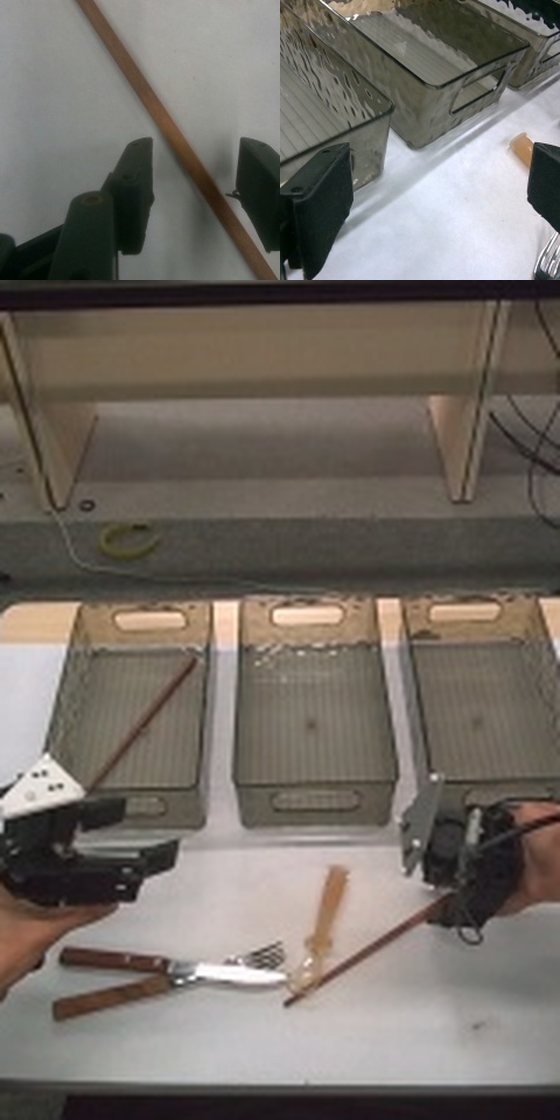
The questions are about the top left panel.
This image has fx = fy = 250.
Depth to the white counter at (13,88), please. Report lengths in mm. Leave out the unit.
120
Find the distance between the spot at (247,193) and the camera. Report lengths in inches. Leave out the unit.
3.3
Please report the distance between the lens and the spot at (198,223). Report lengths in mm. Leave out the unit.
118
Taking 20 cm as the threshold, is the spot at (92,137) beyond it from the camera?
no
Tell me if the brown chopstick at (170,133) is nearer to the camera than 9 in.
yes
